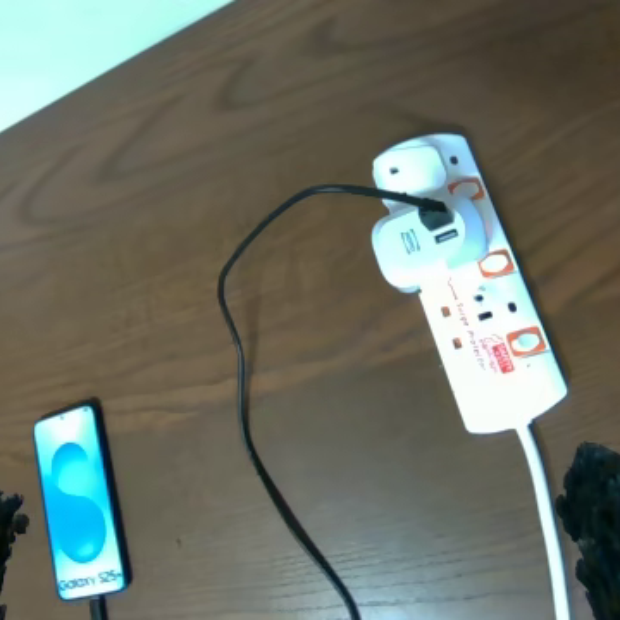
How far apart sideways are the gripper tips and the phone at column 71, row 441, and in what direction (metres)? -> 0.173 metres to the left
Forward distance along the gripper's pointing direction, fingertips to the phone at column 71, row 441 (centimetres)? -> 32.8 centimetres
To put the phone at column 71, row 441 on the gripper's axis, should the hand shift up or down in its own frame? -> down
